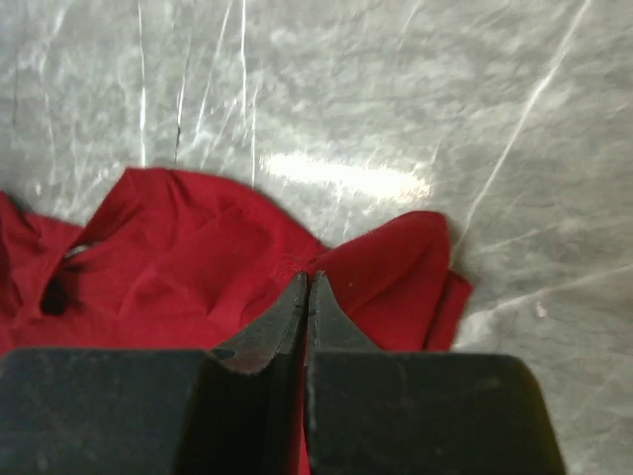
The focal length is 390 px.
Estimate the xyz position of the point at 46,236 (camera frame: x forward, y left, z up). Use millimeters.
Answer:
(360, 259, 0)

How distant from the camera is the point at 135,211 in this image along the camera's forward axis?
304 millimetres

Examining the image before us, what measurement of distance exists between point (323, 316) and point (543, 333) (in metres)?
0.15

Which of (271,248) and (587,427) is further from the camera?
(271,248)

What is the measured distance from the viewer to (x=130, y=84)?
0.31 metres

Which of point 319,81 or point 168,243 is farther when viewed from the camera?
point 168,243

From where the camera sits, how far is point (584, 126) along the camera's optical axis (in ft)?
0.59

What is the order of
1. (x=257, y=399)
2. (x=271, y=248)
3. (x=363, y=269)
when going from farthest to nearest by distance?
(x=271, y=248), (x=363, y=269), (x=257, y=399)

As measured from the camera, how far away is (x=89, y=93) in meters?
0.33

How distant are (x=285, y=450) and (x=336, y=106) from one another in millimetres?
199

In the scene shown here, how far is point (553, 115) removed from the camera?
184 millimetres

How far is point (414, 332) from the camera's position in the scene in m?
0.20

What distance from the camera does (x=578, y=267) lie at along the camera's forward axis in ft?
0.60

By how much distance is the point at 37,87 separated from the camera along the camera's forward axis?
1.191 ft

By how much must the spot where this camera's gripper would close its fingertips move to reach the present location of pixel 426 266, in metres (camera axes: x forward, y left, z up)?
(0.050, -0.058, 0.002)

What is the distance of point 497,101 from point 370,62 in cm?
7.3

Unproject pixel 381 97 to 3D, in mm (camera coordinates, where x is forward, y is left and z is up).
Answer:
(219, -32, 78)

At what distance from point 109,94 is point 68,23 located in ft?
0.27

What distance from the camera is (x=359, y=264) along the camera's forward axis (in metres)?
0.16

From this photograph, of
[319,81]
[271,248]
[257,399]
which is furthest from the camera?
[271,248]

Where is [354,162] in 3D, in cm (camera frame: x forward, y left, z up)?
(23.0, -1.8, 4.3)

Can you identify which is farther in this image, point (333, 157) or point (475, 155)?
point (333, 157)

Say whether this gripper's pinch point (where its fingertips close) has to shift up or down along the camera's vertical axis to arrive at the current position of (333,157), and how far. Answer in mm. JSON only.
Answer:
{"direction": "up", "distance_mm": 65}

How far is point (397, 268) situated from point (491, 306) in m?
0.06

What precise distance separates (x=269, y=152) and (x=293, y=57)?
0.199 ft

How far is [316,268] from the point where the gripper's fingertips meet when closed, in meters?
0.008

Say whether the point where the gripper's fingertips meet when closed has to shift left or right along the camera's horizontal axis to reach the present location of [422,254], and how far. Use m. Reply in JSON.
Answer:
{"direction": "right", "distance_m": 0.055}
